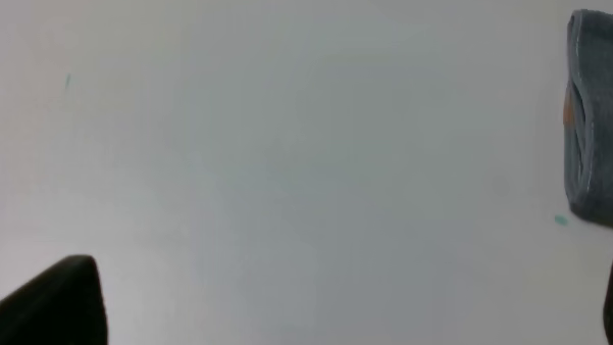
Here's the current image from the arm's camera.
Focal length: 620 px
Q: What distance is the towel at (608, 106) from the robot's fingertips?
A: Estimated at 325mm.
